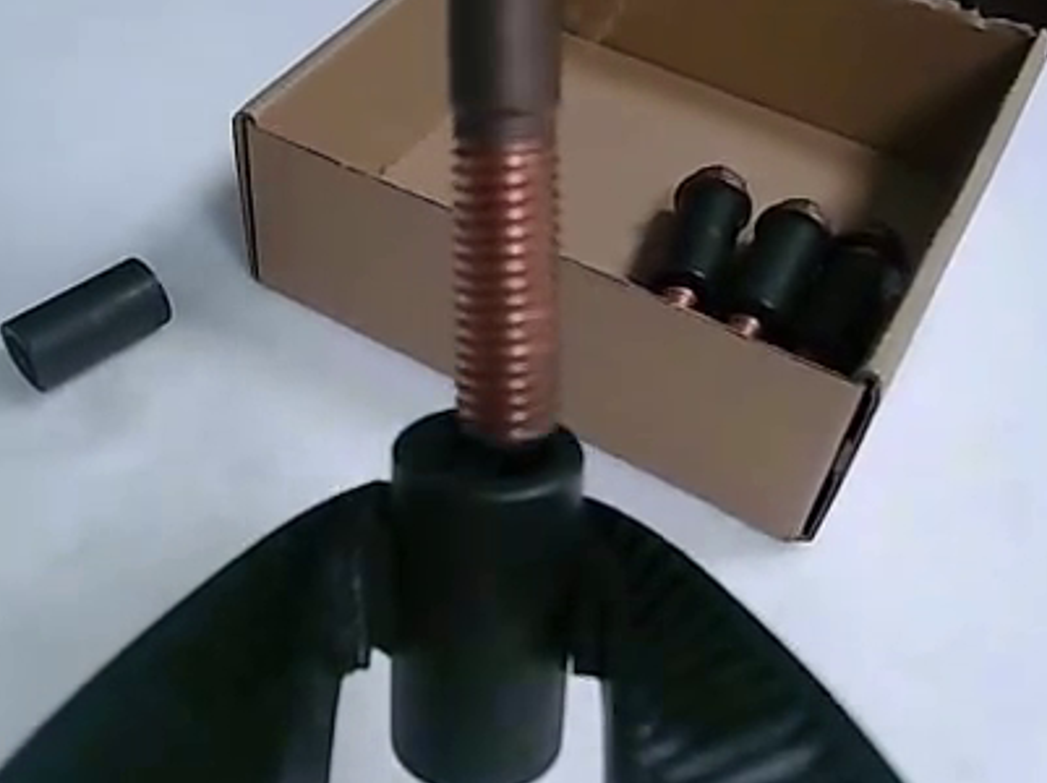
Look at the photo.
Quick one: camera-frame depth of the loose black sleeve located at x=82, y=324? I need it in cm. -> Estimated at 26.9 centimeters.
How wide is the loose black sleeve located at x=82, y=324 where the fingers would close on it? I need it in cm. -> roughly 1.8 centimeters
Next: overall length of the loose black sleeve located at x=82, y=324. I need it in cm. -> Somewhere around 3.6 centimeters.
